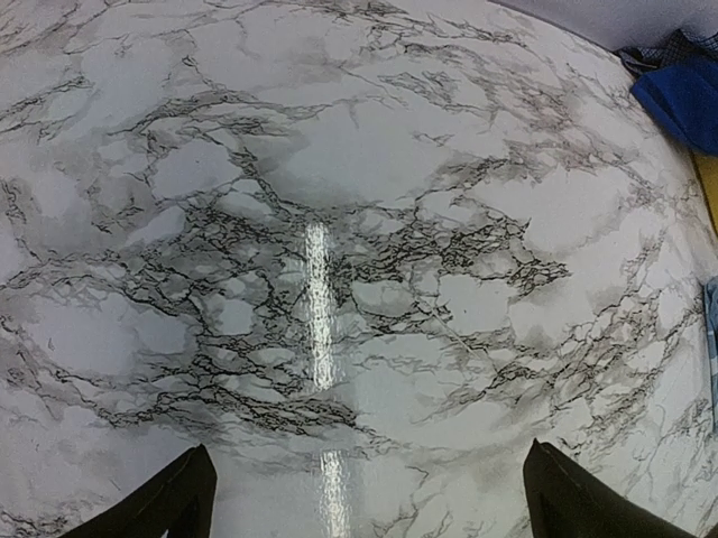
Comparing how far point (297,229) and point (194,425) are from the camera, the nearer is point (194,425).
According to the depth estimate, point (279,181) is 9.1in from the camera.
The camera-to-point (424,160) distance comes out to 10.3in.
